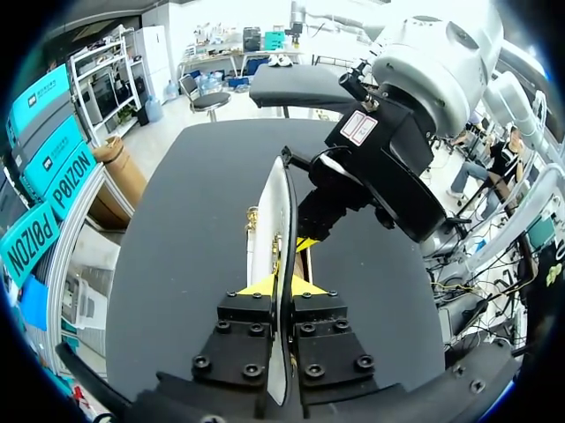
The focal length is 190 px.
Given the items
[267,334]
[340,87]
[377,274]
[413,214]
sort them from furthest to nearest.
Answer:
[340,87] > [377,274] > [413,214] > [267,334]

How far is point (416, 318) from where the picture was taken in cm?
24.2

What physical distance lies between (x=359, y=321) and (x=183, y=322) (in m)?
0.298

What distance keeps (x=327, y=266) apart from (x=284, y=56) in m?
2.112

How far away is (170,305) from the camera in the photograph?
25.7cm

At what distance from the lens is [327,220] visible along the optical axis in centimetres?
18.5

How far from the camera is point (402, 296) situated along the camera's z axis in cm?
27.3

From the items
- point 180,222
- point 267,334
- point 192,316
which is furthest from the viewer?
point 180,222

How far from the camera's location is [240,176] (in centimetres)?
44.9

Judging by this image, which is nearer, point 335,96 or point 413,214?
point 413,214

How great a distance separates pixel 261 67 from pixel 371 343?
2061 millimetres

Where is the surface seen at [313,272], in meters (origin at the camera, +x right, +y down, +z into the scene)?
(0.055, 0.110, 0.309)

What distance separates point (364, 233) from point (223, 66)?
506.4 cm

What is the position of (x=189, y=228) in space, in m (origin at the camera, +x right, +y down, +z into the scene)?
(-0.193, 0.040, 0.355)

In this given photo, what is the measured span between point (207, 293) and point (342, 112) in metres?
1.134

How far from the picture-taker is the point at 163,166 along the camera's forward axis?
48.1 cm

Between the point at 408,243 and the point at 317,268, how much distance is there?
222 millimetres

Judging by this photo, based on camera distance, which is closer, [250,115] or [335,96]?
[335,96]

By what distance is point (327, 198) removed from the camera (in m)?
0.164

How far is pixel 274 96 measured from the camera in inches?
35.50

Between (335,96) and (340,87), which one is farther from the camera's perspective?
(340,87)

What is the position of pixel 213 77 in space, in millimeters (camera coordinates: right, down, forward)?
(-1423, -2722, 2960)

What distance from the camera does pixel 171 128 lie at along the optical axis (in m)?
2.325
